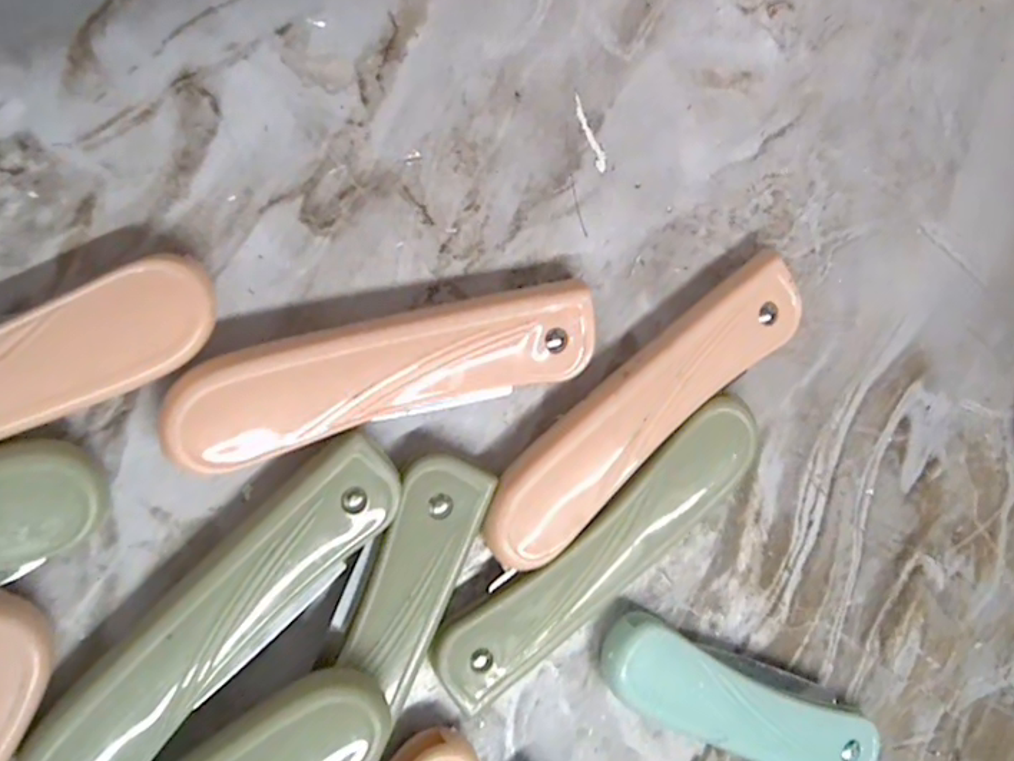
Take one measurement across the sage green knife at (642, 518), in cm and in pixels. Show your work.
Physical size ≈ 9.6 cm
Edges: (444, 687), (754, 423)
Size in pixels = √((754 − 444)² + (687 − 423)²) = 407 px
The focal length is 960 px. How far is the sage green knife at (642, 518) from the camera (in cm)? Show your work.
Depth = focal length × physical size / size in pixels = 960 × 9.6 / 407 = 22.6 cm
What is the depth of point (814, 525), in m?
0.269
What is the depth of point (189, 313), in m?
0.193
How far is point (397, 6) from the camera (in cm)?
21.0
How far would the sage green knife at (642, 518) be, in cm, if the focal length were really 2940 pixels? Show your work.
Depth = focal length × physical size / size in pixels = 2940 × 9.6 / 407 = 69.3 cm
